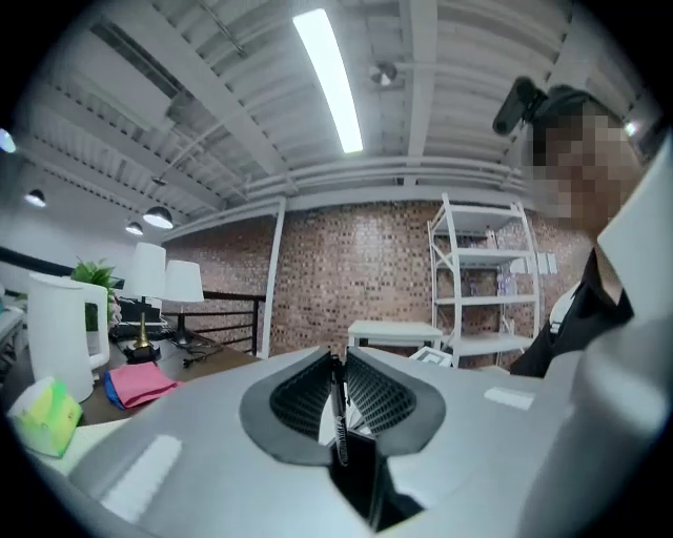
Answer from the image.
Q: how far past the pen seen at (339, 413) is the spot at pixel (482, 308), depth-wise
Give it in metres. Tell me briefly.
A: Approximately 1.44 metres.
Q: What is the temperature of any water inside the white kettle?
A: The temperature of any water in the kettle cannot be determined from the photo.
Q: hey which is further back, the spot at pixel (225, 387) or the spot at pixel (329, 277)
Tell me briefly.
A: My answer is the spot at pixel (329, 277).
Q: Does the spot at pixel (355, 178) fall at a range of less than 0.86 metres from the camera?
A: Nope
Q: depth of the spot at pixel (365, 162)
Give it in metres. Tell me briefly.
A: That's 1.82 metres.
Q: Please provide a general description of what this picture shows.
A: The picture shows a wide-angle view from a gripper in an indoor room with a brick wall, a white shelving unit, a person on the right, and a table on the left holding a white kettle, two lamps and folded cloths.
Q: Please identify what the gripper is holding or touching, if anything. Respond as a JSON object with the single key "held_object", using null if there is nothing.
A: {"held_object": "slim, dark, pen-like object"}
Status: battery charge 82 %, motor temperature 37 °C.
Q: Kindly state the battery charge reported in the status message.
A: 82 %
